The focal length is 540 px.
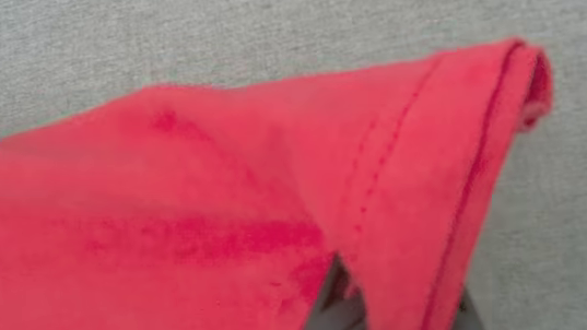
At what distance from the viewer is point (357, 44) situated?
0.201 metres

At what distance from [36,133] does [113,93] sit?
3.3 cm

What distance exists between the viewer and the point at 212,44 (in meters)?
0.220

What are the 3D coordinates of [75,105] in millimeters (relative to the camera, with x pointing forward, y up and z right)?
(234, 24, -86)

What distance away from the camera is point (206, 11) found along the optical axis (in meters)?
0.224

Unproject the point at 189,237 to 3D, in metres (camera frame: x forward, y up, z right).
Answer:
(0.189, -0.025, -0.034)

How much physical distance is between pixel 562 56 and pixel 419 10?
5.4 centimetres

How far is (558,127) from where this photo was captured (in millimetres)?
174

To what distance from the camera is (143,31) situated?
0.231m

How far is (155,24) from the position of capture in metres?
0.230

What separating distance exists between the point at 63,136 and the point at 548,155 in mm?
178

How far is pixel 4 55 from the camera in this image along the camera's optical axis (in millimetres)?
252

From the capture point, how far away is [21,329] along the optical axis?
0.214 metres

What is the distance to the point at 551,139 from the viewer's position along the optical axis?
0.173 metres

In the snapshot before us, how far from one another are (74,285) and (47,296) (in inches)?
0.49

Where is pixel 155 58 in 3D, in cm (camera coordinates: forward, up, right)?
(22.7, 4.2, -5.3)
